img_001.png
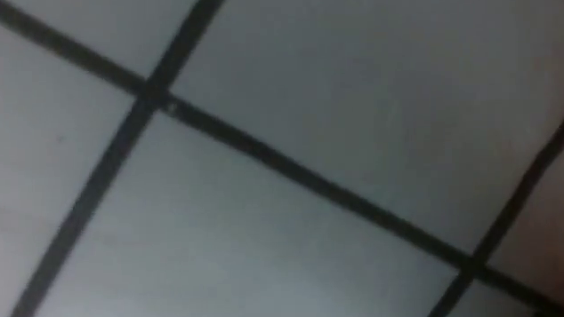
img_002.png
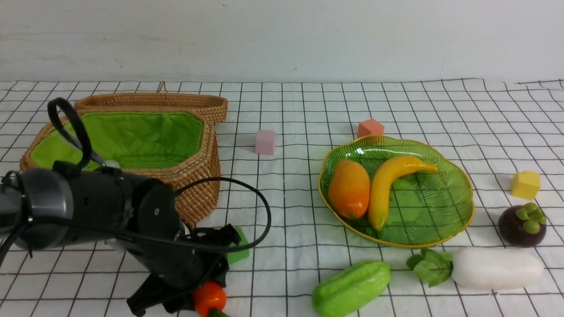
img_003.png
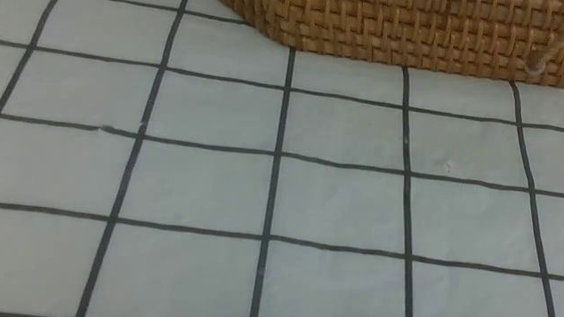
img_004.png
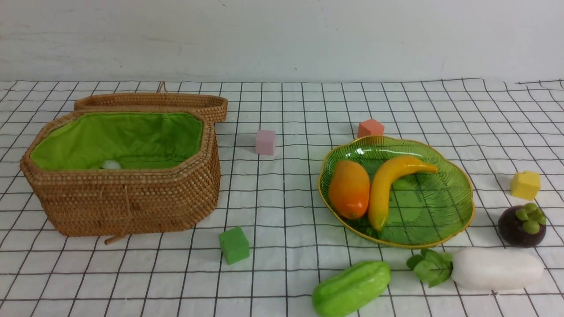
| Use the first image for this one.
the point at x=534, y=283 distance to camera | 4 in |
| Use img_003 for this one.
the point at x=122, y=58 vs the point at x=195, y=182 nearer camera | the point at x=195, y=182 |
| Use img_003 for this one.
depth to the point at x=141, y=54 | 13 in |
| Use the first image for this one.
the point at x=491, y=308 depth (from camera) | 4 in |
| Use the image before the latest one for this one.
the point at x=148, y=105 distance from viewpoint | 12 in |
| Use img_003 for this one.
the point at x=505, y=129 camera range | 12 in |
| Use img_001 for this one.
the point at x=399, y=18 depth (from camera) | 4 in |
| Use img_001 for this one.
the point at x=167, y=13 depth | 4 in |
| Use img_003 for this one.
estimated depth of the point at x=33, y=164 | 11 in |
